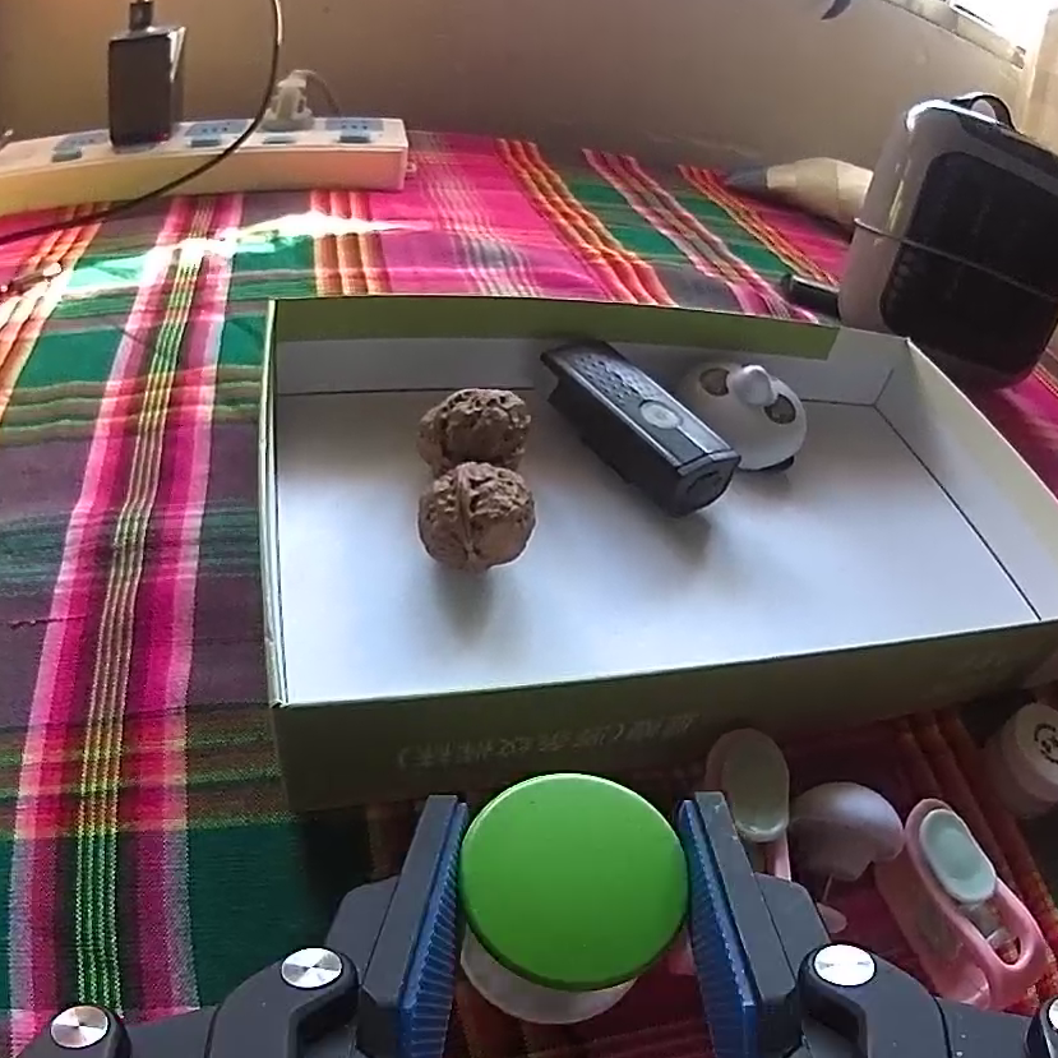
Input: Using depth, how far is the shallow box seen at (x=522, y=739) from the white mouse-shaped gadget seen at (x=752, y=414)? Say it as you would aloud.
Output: fifteen centimetres
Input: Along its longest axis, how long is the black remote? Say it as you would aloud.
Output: seven centimetres
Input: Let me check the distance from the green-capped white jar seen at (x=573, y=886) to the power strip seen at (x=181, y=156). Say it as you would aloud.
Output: forty-one centimetres
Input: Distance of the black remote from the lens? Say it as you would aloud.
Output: twenty-two centimetres
